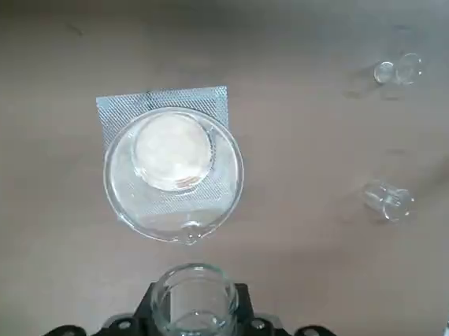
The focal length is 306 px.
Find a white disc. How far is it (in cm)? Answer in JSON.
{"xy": [173, 149], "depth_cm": 30.6}
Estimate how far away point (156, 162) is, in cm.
30.8
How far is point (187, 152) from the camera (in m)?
0.309
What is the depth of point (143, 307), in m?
0.122
